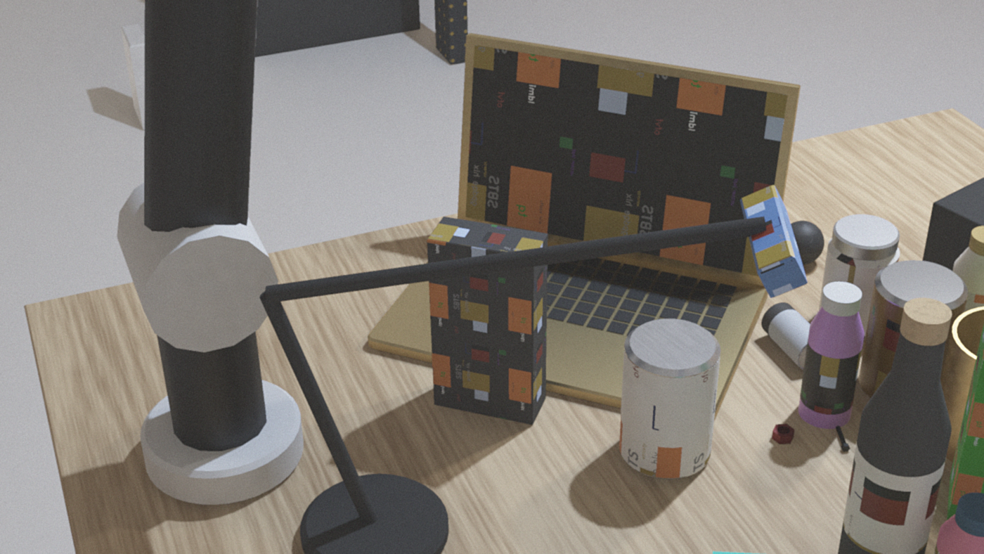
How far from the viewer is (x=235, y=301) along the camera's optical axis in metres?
1.023

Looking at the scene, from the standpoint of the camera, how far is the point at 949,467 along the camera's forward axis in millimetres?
1135

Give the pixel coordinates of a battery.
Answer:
[787,330]

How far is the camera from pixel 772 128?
4.179ft

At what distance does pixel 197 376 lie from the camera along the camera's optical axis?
1068mm

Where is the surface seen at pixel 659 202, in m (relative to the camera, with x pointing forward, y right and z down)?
(1.341, 0.159, -0.070)

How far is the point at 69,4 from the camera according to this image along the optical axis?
4.063 meters

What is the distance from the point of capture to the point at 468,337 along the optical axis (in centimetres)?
115.6

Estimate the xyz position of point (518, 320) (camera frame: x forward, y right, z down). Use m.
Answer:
(1.130, 0.021, 0.034)

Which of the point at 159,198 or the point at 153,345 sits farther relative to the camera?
the point at 153,345

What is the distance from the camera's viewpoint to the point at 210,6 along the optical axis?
3.012ft

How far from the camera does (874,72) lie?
3.633 meters

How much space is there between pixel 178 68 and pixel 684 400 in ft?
1.464

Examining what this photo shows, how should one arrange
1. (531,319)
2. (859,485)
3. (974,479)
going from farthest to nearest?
(531,319)
(974,479)
(859,485)

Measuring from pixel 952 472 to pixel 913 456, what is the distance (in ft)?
0.617

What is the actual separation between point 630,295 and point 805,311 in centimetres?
16.3

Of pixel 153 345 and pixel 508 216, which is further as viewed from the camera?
pixel 508 216

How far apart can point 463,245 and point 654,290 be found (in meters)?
0.283

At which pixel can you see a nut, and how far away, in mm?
(783,434), 1172 mm
